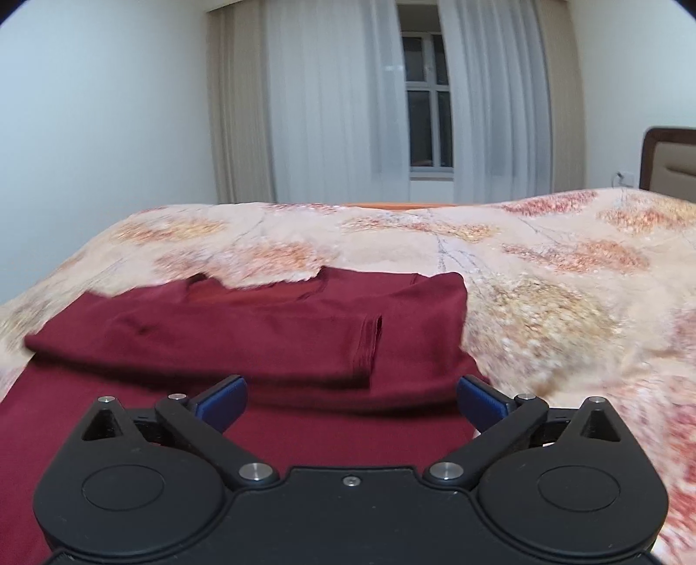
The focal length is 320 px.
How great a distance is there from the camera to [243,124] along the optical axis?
2280 millimetres

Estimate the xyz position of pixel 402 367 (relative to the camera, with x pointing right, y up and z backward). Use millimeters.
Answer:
(31, -43, -200)

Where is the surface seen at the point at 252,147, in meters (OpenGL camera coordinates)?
(-0.821, 1.240, -2.361)

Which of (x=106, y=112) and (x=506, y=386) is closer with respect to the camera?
(x=506, y=386)

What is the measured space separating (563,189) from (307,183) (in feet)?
6.876

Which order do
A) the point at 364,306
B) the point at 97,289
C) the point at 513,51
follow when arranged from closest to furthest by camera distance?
1. the point at 364,306
2. the point at 97,289
3. the point at 513,51

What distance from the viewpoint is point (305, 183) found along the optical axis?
247.6 cm

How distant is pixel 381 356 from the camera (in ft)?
0.696

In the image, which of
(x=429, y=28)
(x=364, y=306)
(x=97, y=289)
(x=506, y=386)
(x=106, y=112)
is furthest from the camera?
(x=429, y=28)

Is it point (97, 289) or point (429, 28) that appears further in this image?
point (429, 28)

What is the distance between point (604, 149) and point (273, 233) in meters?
2.474

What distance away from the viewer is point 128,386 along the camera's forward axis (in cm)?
19.7

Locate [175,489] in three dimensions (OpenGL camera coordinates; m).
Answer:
(-0.032, -0.035, -0.045)

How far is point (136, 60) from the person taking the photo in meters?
1.291

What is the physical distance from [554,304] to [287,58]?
2.727 m

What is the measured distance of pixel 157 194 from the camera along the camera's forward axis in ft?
5.869

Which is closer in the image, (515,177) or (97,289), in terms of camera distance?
(97,289)

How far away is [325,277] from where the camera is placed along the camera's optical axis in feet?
1.186

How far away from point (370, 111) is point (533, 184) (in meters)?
1.406

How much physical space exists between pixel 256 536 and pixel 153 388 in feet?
0.678

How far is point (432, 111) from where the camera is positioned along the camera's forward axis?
2704mm

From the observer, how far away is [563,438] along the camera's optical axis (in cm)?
6.3

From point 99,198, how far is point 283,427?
1869 millimetres
